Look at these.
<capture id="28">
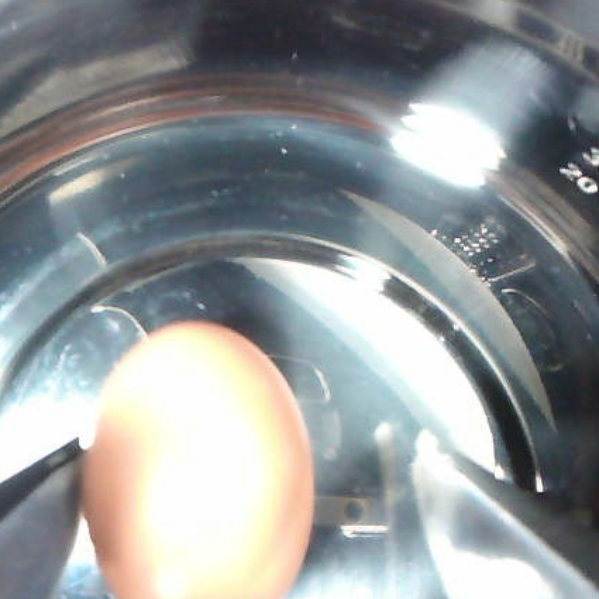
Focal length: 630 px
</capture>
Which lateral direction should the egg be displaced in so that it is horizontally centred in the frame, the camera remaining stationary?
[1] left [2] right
[2]
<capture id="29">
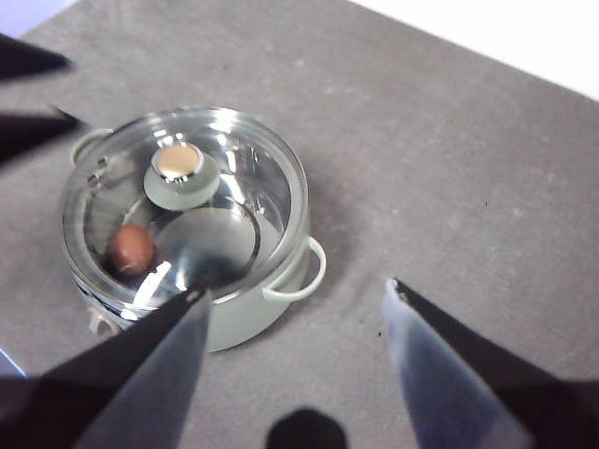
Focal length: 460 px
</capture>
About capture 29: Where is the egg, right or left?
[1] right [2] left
[2]
